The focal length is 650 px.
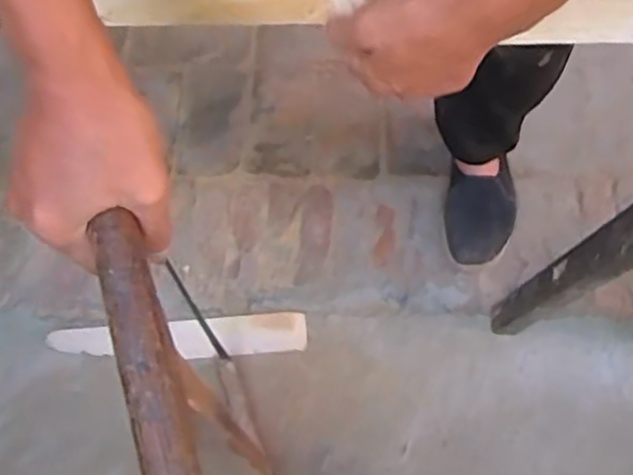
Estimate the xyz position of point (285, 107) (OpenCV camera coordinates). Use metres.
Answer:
(-0.055, -0.232, 1.156)

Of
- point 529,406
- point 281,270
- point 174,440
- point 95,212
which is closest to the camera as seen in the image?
point 174,440

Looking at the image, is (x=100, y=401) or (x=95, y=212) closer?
(x=95, y=212)

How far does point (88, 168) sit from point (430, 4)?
22.5cm

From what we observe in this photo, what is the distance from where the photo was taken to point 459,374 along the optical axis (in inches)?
36.77

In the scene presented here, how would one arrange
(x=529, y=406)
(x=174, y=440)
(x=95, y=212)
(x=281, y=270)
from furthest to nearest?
(x=281, y=270) > (x=529, y=406) > (x=95, y=212) > (x=174, y=440)

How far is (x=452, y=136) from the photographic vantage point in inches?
37.28

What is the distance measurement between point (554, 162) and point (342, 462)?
59.8 centimetres

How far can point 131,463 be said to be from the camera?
91.9 centimetres

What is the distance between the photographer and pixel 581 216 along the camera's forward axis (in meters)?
1.029

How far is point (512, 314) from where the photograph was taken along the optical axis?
87.3 cm

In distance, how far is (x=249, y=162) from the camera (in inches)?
43.29

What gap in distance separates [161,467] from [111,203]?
0.142m

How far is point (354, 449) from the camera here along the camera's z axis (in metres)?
0.911

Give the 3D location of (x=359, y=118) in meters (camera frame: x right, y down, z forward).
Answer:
(0.076, -0.209, 1.138)

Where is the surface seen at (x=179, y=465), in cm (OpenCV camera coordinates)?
(-6.4, 10.7, 30.9)

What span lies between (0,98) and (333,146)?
589 mm

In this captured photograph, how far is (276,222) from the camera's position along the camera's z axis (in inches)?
41.77

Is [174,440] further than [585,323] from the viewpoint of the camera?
No

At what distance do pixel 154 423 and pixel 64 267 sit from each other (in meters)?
0.800

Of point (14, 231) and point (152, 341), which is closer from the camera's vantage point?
point (152, 341)

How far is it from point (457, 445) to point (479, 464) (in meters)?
0.039

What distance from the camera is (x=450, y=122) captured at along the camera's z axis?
0.924 metres
